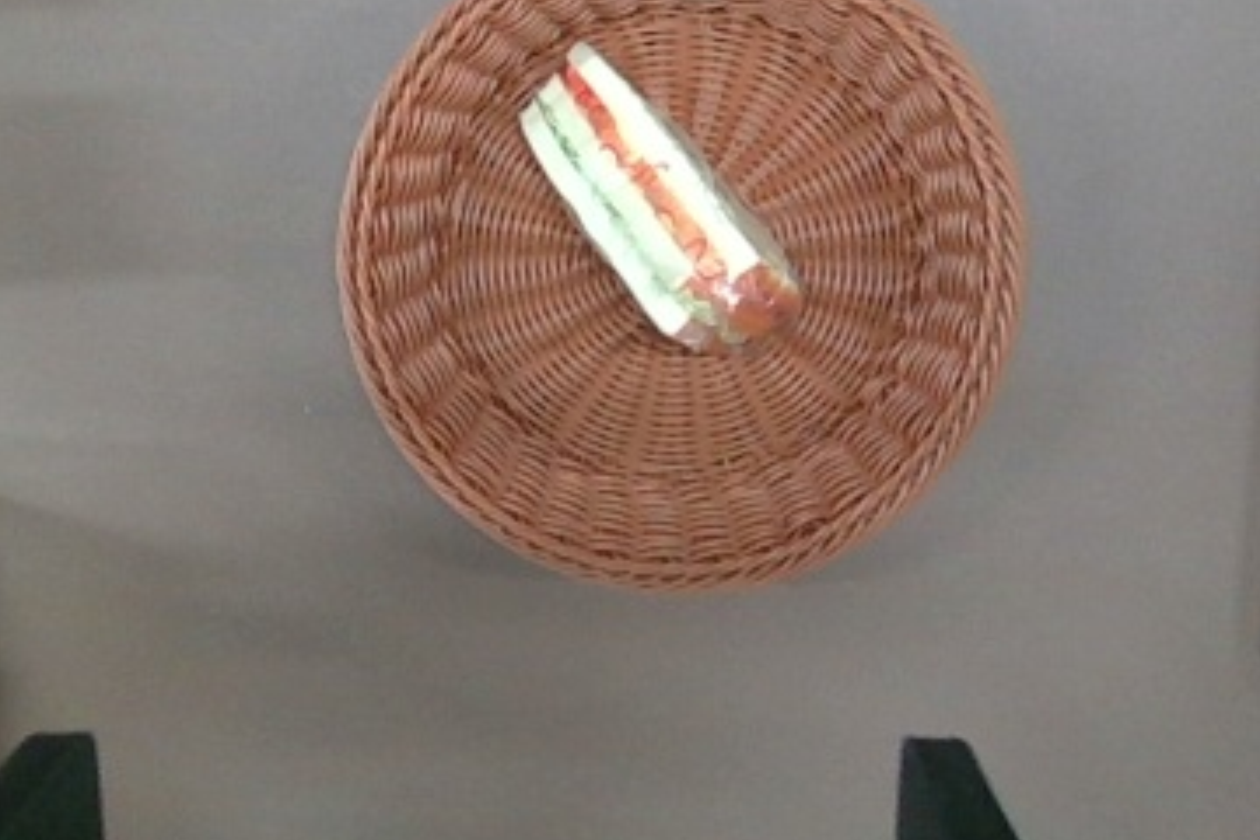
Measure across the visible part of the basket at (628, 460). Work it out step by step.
Real span ~ 29.2 cm
Edges: (341, 252), (1023, 252)
Apparent span = 1023 - 341 = 682 px
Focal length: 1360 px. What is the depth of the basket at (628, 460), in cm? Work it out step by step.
Distance from the camera = focal length * real span / apparent span = 1360 * 29.2 / 682 = 58.2 cm
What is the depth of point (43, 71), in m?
0.64
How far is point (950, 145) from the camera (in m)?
0.58
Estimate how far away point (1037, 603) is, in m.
0.66
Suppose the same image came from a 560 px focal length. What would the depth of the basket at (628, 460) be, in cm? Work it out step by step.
Distance from the camera = focal length * real span / apparent span = 560 * 29.2 / 682 = 24.0 cm
